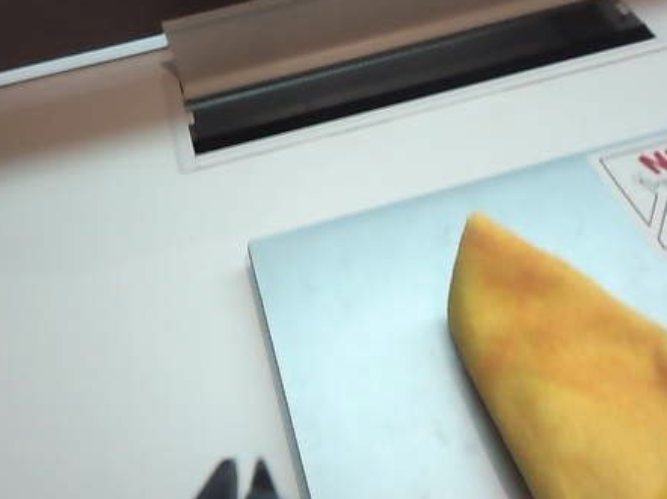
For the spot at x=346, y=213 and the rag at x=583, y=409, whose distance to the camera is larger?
spot at x=346, y=213
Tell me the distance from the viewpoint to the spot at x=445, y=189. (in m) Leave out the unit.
0.442
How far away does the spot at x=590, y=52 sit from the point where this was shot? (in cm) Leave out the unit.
53.6
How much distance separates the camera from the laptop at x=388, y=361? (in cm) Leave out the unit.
37.4
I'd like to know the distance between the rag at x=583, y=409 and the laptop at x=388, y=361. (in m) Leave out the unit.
0.108
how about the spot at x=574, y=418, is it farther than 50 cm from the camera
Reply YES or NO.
NO
